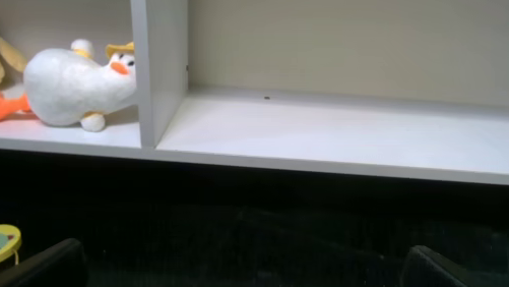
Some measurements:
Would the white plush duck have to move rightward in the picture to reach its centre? Yes
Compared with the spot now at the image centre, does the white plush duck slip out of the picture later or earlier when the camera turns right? Earlier
